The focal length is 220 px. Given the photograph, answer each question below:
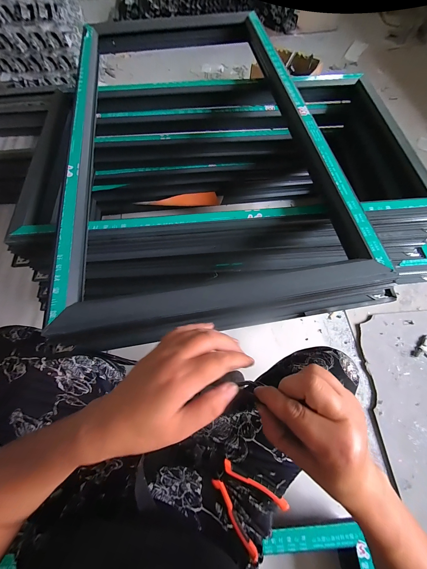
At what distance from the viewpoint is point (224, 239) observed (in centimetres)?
49.0

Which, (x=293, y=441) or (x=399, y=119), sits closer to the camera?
(x=293, y=441)

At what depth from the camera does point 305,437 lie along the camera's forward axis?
0.183 metres

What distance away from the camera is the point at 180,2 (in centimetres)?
163.6

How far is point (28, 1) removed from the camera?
3.399 feet

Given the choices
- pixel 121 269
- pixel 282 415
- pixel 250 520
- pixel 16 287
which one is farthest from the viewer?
pixel 16 287

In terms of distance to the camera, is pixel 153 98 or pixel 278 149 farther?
pixel 278 149

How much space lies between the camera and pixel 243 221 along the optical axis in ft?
1.512

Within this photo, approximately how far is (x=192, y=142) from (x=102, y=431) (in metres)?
0.902

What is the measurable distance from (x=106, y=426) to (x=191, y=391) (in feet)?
0.242

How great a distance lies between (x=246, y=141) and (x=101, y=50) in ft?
1.720

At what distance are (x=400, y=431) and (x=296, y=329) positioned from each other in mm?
460

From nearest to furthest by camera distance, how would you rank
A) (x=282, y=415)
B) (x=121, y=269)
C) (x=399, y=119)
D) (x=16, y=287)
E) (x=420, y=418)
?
(x=282, y=415) < (x=121, y=269) < (x=420, y=418) < (x=16, y=287) < (x=399, y=119)

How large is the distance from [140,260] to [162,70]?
198.0cm

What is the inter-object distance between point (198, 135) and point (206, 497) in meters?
0.973

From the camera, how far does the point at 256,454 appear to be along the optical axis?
401 millimetres

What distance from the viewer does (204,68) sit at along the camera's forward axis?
1.608 m

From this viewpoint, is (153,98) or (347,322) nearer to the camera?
(153,98)

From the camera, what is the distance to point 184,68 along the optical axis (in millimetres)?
1653

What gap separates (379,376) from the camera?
2.694ft

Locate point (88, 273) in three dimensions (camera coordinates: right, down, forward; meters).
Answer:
(-0.291, -0.027, 0.513)

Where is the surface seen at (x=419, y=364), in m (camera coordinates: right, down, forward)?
(0.783, 0.304, 0.840)

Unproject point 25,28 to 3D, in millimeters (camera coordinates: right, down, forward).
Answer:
(-955, -1306, 1106)
